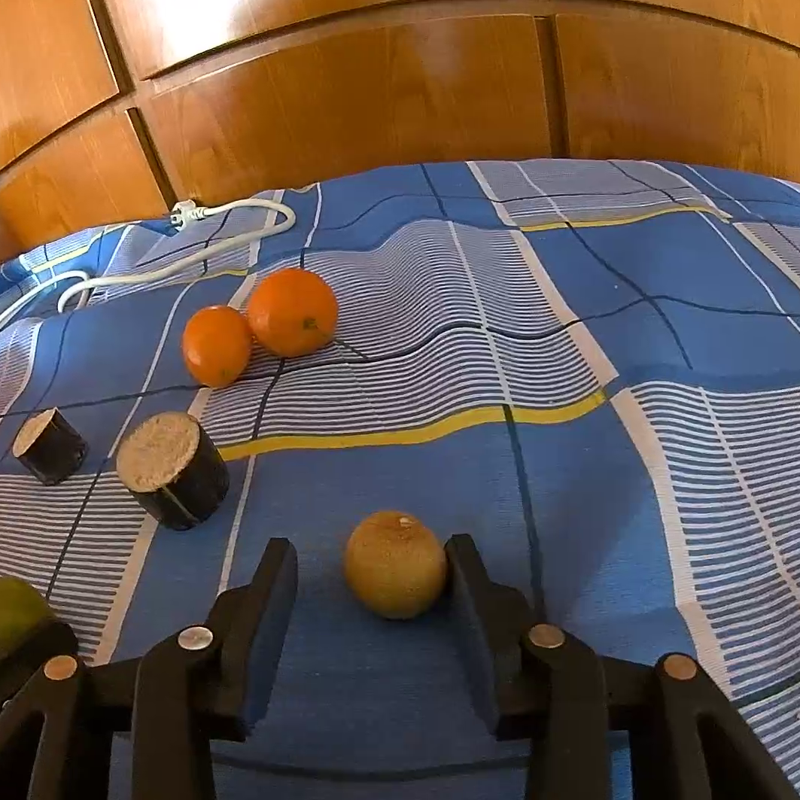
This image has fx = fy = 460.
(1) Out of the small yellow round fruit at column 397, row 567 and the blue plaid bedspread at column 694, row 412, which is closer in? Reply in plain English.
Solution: That's the small yellow round fruit.
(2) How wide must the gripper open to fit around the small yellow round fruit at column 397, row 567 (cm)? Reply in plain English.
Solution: Close to 2.7 cm.
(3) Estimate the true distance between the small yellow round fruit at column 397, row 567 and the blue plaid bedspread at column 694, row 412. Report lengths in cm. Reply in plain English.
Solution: 11.6 cm
